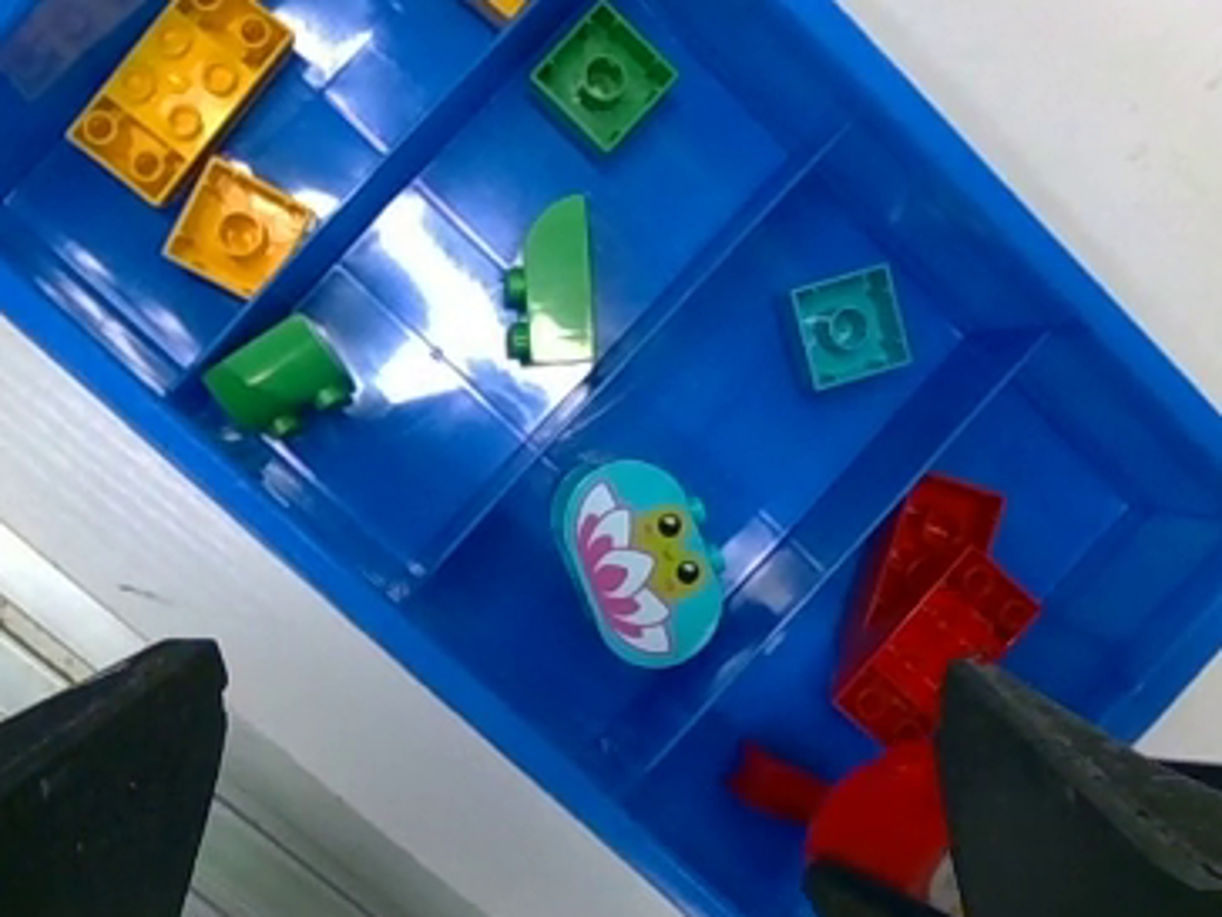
depth of the blue tray:
0.398 metres
width of the green lego @ (605, 72) in scene:
0.032 metres
distance camera to the green lego @ (605, 72):
0.393 metres
